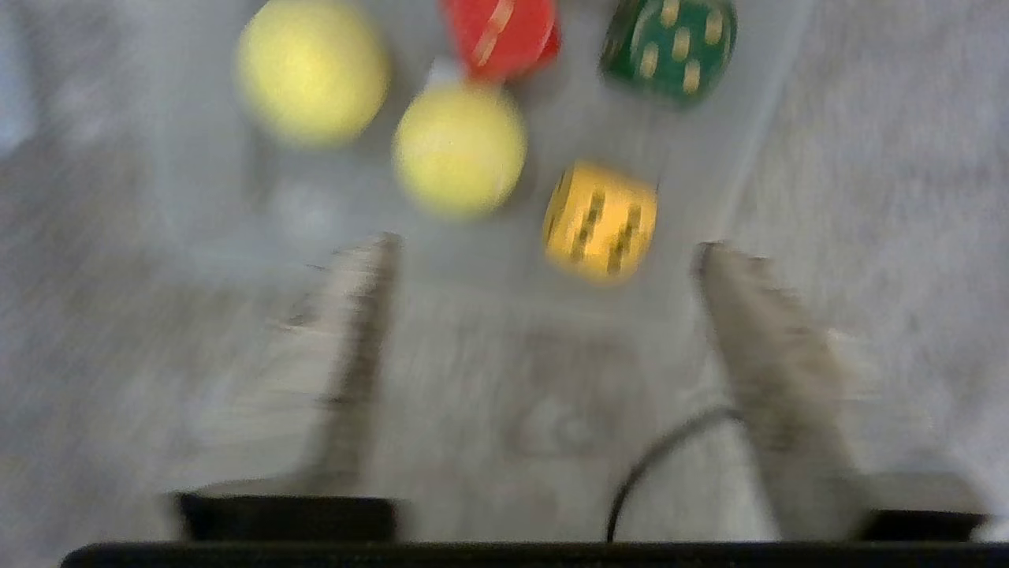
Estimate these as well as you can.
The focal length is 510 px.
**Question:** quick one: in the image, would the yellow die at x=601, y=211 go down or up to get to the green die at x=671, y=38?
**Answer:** up

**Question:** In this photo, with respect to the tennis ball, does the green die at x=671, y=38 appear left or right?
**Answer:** right

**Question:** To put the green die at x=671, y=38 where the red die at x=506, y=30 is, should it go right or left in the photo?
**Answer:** left

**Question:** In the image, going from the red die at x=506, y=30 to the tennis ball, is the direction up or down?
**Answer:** down

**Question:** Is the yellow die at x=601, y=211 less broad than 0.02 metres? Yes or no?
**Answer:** No

